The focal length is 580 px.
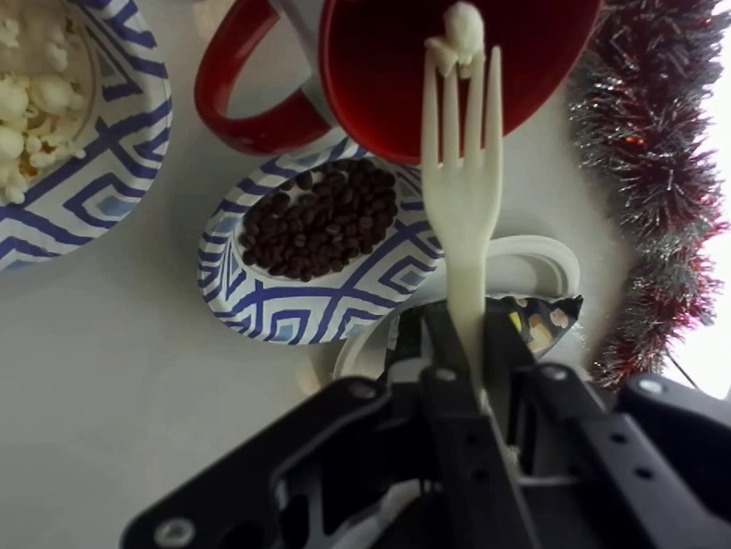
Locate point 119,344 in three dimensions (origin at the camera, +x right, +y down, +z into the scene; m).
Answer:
(-0.152, 0.043, 0.361)

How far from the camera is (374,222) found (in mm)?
344

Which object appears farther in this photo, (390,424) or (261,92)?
(261,92)

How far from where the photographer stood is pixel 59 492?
0.451m

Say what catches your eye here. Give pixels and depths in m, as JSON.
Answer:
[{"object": "fork", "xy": [464, 199], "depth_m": 0.170}, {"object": "white popcorn pc", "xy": [464, 34], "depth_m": 0.158}]

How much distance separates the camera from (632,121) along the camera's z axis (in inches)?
13.84

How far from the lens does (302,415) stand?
0.109 m

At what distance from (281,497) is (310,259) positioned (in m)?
0.261

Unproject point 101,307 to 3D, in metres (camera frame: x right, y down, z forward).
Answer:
(-0.150, 0.019, 0.332)

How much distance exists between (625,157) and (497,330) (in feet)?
0.905

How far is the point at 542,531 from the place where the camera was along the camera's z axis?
8.2cm

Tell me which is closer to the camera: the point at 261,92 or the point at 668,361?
the point at 261,92

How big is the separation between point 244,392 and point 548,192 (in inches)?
10.70

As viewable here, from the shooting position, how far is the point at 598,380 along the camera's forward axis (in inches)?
26.93

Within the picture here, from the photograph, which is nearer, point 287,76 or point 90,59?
point 90,59

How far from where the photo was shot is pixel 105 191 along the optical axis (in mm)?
244

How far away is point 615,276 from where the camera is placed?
0.539m

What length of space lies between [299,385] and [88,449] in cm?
16.2
